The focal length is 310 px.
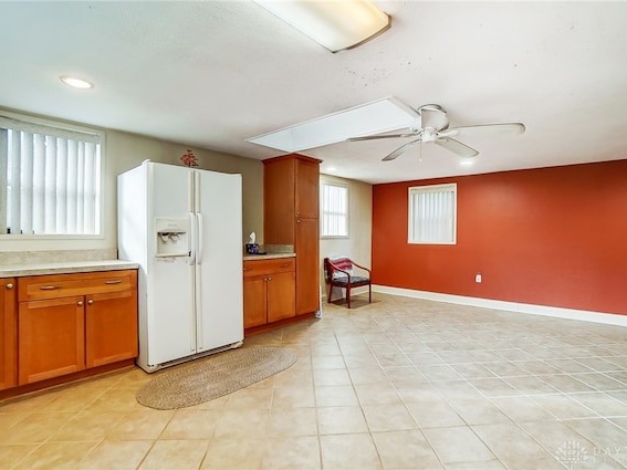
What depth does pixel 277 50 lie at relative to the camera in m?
1.84

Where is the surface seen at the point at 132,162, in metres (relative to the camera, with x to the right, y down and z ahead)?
(-1.93, -0.78, 3.41)

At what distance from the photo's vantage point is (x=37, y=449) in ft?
5.95

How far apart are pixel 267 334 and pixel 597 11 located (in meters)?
3.84

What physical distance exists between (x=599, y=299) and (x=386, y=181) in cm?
381

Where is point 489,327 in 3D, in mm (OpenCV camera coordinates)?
(2328, 1228, 4066)

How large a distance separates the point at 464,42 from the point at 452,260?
4.48 metres

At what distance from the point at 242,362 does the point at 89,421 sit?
1208 millimetres

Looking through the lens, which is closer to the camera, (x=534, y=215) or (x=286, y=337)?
(x=286, y=337)

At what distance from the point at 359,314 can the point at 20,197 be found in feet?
13.3

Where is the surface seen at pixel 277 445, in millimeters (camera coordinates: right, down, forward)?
(-208, 1213, 1818)

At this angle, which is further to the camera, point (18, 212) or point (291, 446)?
point (18, 212)

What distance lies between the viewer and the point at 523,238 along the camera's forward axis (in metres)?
4.89

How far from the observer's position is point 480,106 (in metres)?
2.59

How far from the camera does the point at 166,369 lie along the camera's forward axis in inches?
112

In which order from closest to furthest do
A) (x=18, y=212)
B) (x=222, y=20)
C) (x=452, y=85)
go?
1. (x=222, y=20)
2. (x=452, y=85)
3. (x=18, y=212)

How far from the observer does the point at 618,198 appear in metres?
4.18

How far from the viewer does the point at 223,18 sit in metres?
1.58

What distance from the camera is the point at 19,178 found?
2.78 m

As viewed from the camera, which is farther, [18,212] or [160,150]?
[160,150]

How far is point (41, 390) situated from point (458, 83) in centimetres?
385

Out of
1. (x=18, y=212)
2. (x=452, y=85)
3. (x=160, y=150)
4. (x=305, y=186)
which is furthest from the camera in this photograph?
(x=305, y=186)

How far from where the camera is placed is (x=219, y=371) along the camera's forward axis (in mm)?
2806
